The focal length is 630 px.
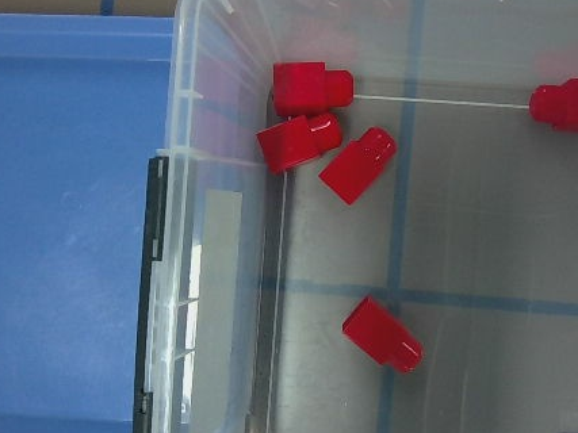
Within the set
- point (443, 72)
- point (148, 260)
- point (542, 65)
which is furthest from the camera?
point (443, 72)

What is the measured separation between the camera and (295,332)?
485 millimetres

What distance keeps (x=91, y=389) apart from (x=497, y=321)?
0.322 meters

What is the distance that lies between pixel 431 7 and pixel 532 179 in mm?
188

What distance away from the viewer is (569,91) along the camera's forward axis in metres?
0.435

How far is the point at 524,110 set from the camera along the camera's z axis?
0.465 meters

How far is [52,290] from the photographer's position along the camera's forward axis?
1.653ft

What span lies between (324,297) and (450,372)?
0.112 m

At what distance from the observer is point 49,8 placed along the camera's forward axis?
0.501 meters

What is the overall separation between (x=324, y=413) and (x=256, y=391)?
0.181 ft

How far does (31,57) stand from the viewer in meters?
0.500

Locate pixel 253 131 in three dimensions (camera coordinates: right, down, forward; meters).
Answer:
(-0.025, -0.059, 0.443)

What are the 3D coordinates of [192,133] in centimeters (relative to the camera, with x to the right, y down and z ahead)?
(-4.9, -4.2, 32.2)

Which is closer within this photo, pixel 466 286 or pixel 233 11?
pixel 233 11

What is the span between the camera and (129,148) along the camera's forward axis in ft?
1.627

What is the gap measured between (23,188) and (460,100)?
13.64 inches

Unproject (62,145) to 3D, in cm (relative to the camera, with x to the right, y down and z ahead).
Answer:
(-17.7, -5.6, 50.1)

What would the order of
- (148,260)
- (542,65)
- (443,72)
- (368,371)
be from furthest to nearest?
(368,371) → (443,72) → (542,65) → (148,260)

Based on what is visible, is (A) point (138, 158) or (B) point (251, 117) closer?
(B) point (251, 117)

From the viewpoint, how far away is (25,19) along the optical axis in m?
0.478

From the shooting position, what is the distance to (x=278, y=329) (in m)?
0.486

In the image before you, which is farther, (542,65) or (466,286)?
(466,286)

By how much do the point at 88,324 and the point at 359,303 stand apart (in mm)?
214
